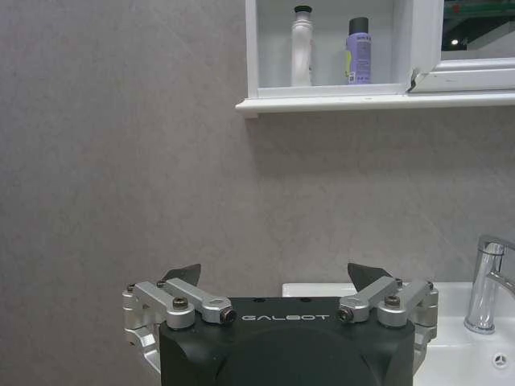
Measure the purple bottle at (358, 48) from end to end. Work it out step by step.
Physical size ≈ 11.8 cm
Edges: (358, 18), (358, 84)
Apparent size = 84 − 18 = 66 px
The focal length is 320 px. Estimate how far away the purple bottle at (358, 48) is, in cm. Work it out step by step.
Depth = focal length × physical size ÷ apparent size = 320 × 11.8 ÷ 66 = 57.2 cm
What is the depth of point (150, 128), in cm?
68.4
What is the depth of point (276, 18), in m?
0.63
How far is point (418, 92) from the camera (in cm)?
53.3
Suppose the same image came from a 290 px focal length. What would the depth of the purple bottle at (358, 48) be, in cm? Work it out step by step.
Depth = focal length × physical size ÷ apparent size = 290 × 11.8 ÷ 66 = 51.8 cm
